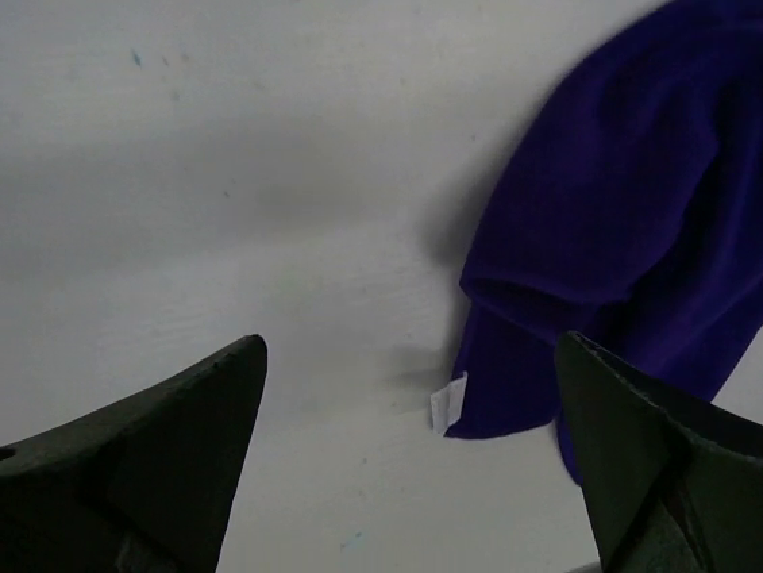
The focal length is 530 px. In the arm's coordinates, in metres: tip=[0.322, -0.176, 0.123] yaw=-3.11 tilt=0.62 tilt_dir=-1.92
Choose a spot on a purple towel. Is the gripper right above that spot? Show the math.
Purple towel: pixel (665, 200)
Going straight down, the gripper lands at: (359, 242)
Offset right in the image ≈ 0.140 m
Offset up in the image ≈ 0.022 m
Image right, in the arm's axes = (cos(yaw), sin(yaw)) = (cos(-3.11), sin(-3.11)) = (-1.000, -0.032)
Image up, in the arm's axes = (-sin(yaw), cos(yaw)) = (0.032, -1.000)
Move = offset right × image right + offset up × image up = 0.140 × (-1.000, -0.032) + 0.022 × (0.032, -1.000) = (-0.139, -0.026) m
Target = tip + move = (0.322, -0.176) + (-0.139, -0.026) = (0.183, -0.202) m
Distance to move = √((-0.139)² + (-0.026)²) = 0.141 m
Lined up (within 0.02 m)? 0.141 ≥ 0.02, so no
